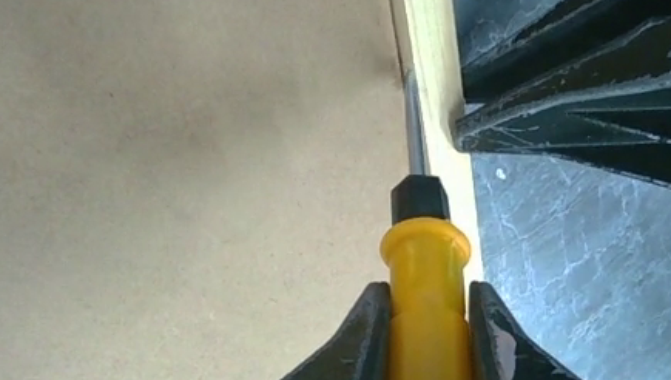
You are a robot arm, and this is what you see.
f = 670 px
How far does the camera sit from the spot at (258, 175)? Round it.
About 19 cm from the camera.
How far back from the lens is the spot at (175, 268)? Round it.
It's 19 cm away.
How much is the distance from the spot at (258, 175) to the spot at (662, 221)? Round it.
approx 21 cm
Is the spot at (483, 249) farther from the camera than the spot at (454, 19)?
Yes.
